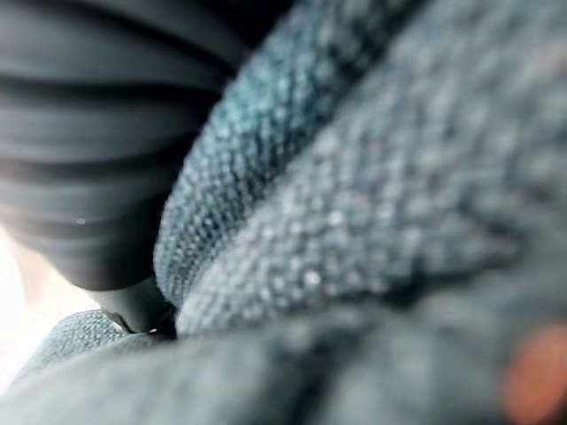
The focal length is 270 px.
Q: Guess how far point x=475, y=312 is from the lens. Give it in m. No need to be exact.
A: The camera is 0.04 m from point x=475, y=312.
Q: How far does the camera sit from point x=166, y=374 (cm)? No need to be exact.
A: Its depth is about 5 cm.
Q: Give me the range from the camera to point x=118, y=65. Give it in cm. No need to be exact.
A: Point x=118, y=65 sits about 3 cm away.
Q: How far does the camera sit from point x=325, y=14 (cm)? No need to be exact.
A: 3 cm.
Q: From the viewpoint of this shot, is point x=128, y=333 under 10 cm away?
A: yep
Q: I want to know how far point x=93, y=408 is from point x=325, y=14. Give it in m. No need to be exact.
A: It comes to 0.07 m.
